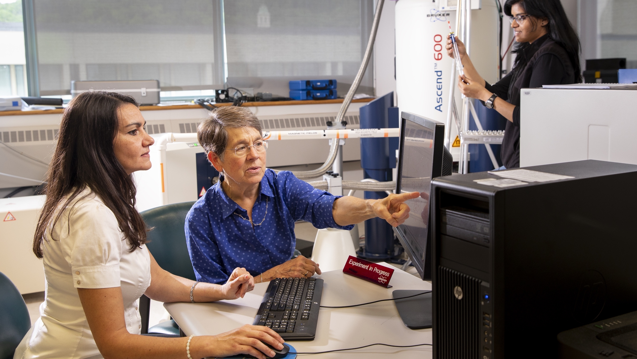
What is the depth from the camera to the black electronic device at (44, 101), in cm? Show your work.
Edge pixels: (22, 99), (62, 100)
True span parallel to the image plane ≈ 29.6 cm
Apparent span = √((62 - 22)² + (100 - 99)²) = 40 px
Focal length ≈ 510 px
Distance = focal length · true span / apparent span = 510 · 29.6 / 40 = 377.4 cm
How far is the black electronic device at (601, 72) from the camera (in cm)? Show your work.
Edge pixels: (585, 67), (625, 67)
True span parallel to the image plane ≈ 24.3 cm
Apparent span = 625 - 585 = 40 px
Distance = focal length · true span / apparent span = 510 · 24.3 / 40 = 309.8 cm
